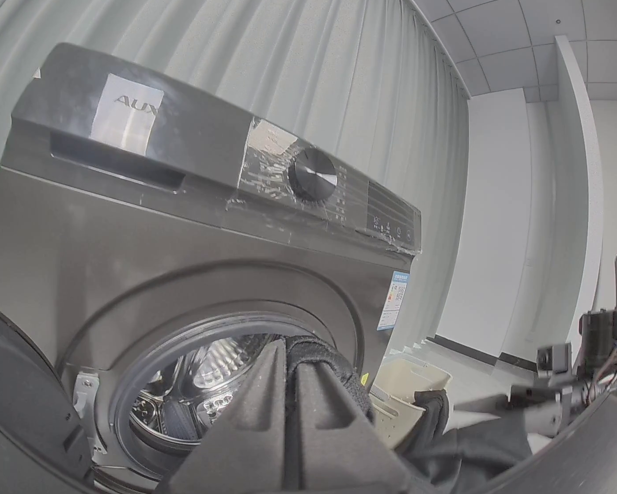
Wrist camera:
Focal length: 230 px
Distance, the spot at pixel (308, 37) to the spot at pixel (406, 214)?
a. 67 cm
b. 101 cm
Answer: b
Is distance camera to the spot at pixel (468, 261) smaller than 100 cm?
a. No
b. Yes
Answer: a
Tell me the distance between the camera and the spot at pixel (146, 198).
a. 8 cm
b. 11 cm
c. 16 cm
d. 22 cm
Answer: c
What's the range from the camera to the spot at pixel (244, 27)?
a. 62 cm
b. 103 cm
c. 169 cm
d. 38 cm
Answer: a
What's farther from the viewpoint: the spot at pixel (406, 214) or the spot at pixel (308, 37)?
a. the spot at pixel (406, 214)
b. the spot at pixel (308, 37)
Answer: b
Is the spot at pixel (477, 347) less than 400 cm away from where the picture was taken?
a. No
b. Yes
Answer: b
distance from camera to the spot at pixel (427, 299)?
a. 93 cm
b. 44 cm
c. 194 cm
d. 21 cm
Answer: c
